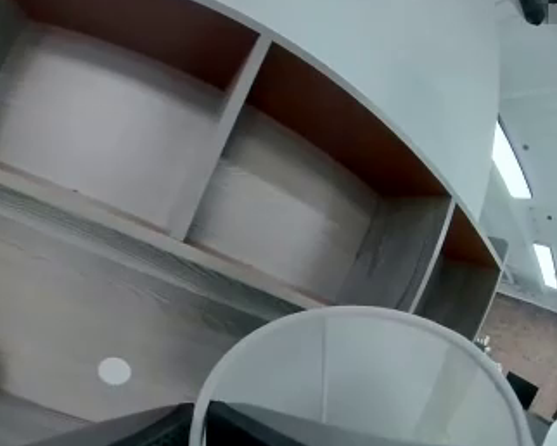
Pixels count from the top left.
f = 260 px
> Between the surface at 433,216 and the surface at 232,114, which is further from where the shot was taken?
the surface at 433,216
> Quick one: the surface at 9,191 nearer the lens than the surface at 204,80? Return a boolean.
true
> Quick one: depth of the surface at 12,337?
21.3cm
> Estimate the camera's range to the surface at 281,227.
39.7cm
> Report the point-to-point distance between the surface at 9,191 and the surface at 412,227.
55.9cm
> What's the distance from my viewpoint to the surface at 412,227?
41.0cm
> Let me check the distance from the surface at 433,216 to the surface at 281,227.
22.5cm
